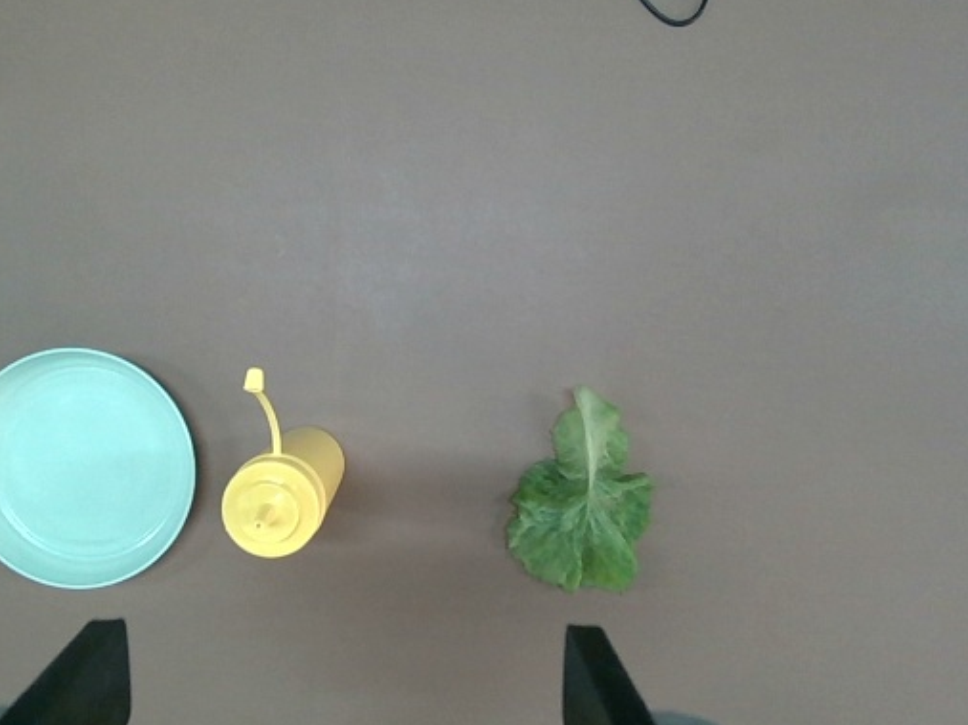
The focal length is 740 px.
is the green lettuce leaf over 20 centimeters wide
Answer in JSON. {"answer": false}
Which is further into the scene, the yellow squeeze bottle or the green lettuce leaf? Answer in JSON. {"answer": "green lettuce leaf"}
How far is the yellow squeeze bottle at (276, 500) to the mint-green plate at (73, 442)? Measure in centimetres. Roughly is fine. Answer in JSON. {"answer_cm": 26}
